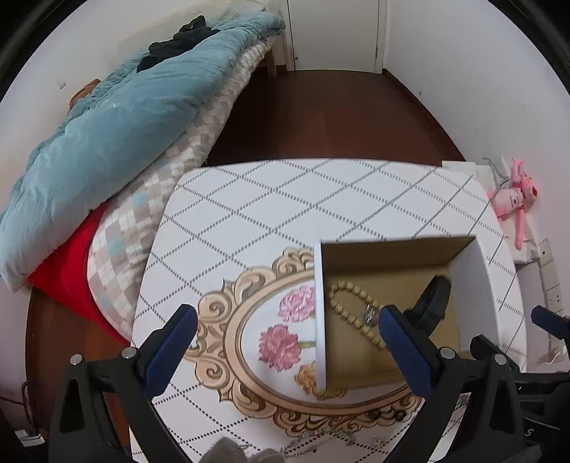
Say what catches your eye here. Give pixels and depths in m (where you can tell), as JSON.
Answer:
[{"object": "wooden bead bracelet", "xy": [351, 307]}, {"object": "table", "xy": [271, 199], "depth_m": 0.300}, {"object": "black watch band", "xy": [434, 298]}, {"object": "open cardboard box", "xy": [320, 303], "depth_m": 0.154}, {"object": "blue duvet", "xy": [116, 117], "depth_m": 0.259}, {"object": "thin silver chain", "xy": [321, 438]}]

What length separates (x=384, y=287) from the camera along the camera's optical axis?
220 mm

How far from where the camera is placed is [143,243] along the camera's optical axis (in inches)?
11.70

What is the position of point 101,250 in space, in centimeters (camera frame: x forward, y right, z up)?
(24.7, -27.8, -2.5)

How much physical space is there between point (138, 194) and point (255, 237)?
8.96 inches

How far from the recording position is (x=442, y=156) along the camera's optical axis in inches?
37.91

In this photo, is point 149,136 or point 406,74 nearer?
point 149,136

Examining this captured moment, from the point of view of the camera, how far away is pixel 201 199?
31.6 centimetres

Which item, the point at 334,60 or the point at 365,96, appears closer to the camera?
the point at 365,96

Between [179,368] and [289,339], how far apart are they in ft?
0.435

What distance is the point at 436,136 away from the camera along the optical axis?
41.38 inches

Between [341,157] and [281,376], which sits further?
[341,157]

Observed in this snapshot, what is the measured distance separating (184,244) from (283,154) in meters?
0.852

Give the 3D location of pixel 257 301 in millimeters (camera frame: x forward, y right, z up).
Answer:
(229, -30, -76)

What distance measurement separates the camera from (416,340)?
0.071 m

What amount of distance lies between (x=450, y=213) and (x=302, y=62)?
6.879 ft

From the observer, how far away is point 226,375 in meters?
0.188

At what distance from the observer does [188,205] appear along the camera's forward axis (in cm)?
31.3
